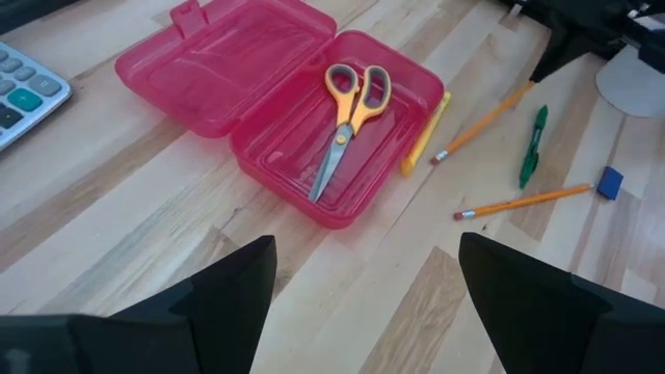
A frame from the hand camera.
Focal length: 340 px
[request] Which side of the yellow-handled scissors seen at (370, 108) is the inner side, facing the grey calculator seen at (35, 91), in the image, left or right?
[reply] left
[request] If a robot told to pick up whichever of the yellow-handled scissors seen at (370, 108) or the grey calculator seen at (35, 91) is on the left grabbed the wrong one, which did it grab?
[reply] the yellow-handled scissors
